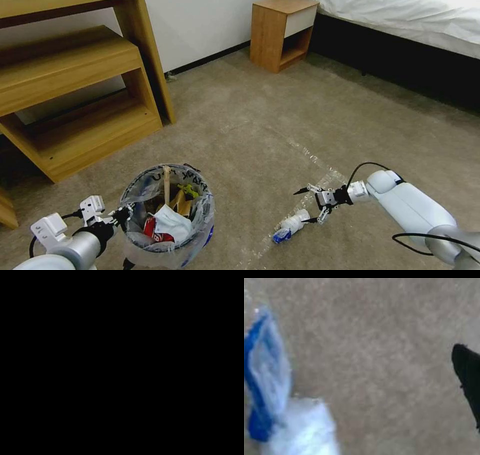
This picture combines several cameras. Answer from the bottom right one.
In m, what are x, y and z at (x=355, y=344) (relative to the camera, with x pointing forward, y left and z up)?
(0.300, 0.009, 0.019)

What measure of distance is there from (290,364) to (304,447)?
0.085 metres

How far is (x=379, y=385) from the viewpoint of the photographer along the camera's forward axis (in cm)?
29.2

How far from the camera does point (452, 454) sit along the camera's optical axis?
0.293 m

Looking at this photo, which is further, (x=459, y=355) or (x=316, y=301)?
(x=316, y=301)

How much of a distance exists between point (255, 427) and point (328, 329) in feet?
0.422

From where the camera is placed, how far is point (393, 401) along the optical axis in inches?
11.45

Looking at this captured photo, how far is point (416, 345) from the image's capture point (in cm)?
33.1

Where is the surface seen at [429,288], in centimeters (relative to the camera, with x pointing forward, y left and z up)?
(37.6, -9.1, 8.1)

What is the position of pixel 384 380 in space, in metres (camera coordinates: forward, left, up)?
(0.297, -0.024, -0.011)

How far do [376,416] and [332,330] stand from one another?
0.285 ft

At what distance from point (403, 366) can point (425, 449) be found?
73mm

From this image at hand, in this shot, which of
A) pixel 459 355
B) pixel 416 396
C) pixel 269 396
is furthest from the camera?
pixel 416 396

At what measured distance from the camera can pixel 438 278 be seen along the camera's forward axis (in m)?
0.389

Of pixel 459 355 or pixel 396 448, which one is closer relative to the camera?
pixel 459 355

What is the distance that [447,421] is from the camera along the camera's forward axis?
1.005 ft

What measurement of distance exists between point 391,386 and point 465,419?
3.56 inches

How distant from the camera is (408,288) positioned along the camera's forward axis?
36.3cm

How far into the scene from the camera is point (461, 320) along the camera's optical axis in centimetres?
37.4

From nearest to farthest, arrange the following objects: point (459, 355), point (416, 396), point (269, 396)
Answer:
point (459, 355) < point (269, 396) < point (416, 396)

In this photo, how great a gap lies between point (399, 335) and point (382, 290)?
53 millimetres

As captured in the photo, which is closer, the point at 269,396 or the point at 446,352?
the point at 269,396

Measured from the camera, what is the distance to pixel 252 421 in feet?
0.642
